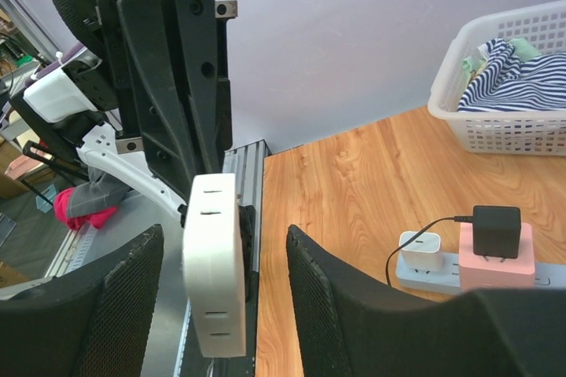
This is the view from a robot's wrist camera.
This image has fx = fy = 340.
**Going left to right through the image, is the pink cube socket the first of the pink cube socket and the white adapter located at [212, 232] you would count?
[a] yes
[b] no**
b

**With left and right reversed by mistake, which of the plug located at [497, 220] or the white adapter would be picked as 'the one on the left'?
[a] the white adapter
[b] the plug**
b

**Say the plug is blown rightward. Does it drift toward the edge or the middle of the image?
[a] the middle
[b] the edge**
b

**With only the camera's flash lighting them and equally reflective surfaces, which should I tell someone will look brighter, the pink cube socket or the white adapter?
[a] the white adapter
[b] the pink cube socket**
a

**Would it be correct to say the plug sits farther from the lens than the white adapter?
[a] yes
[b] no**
a

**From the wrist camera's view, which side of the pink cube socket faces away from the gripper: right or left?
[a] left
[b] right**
b

